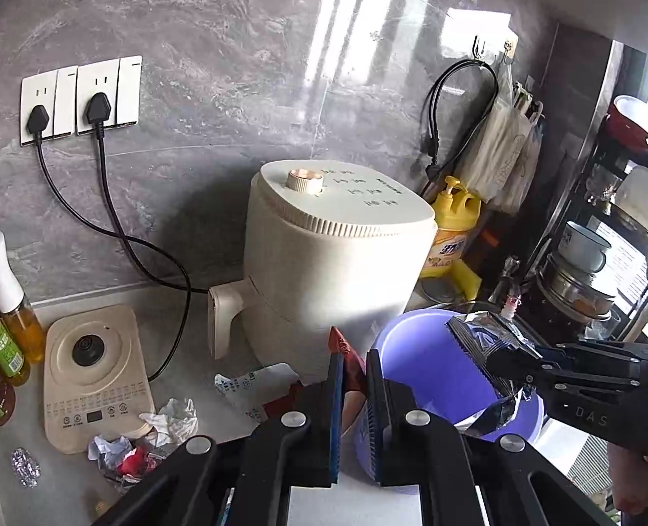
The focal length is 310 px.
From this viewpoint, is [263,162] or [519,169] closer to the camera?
[263,162]

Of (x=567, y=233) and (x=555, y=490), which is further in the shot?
(x=567, y=233)

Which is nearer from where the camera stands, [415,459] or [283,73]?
[415,459]

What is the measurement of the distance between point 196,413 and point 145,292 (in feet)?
0.696

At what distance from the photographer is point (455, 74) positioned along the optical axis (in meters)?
0.460

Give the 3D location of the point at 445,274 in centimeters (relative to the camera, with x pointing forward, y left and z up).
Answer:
(68.0, -28.3, -2.4)

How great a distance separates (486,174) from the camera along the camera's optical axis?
552mm

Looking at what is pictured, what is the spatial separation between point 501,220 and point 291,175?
61.4cm

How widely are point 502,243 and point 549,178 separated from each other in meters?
0.215

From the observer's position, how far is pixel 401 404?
84 mm

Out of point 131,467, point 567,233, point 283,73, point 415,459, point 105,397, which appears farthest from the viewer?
point 567,233

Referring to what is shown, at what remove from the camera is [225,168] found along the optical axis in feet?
1.323

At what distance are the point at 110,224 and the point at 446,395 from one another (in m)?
0.520

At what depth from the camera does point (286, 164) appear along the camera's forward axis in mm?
368

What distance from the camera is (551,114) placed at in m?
0.557

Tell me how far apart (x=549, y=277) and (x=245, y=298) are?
66.1cm

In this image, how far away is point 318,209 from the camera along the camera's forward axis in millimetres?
273

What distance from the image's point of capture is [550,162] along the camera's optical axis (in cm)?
57.9

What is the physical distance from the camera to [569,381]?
0.126m

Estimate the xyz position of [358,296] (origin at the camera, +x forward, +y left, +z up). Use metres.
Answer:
(0.311, -0.035, -0.034)

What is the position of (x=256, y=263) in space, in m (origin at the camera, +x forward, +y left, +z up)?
(0.340, 0.076, 0.000)

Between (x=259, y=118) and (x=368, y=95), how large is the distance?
17.6 centimetres

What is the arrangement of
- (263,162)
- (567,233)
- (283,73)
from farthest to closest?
(567,233), (263,162), (283,73)
